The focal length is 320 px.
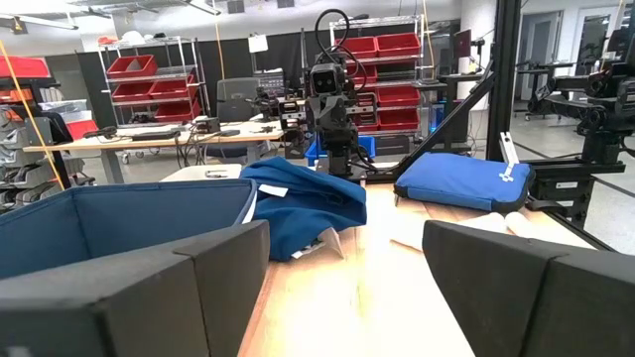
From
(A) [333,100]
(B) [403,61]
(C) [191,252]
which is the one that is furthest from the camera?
(B) [403,61]

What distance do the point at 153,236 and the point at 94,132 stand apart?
233.1cm

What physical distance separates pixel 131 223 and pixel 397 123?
3737 mm

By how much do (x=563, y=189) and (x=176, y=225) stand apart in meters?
0.821

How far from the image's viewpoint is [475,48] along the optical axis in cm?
359.2

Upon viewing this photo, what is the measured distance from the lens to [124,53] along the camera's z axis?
4257 mm

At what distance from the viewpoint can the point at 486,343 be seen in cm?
8.0

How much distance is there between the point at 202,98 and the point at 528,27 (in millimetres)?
4402

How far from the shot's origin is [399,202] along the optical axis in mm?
654

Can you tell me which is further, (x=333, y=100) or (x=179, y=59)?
(x=179, y=59)

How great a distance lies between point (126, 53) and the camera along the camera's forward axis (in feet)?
13.978

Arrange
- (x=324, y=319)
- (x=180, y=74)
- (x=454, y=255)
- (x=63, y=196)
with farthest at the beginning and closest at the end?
(x=180, y=74)
(x=63, y=196)
(x=324, y=319)
(x=454, y=255)

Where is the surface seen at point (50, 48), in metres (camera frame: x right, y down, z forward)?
(-3.497, -1.726, 4.116)

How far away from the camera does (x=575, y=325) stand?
0.189 feet

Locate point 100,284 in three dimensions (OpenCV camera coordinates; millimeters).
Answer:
(-32, 15, 47)

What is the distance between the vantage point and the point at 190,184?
1.491ft

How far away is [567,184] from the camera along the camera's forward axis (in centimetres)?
73.6

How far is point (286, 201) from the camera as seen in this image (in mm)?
496

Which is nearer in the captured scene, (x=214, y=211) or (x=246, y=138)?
(x=214, y=211)

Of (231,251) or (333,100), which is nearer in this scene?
(231,251)

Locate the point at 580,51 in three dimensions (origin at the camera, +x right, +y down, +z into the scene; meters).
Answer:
(3.305, -1.651, 4.024)

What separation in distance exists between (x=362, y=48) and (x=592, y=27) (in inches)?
115.41

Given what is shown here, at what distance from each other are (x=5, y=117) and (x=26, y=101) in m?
0.203
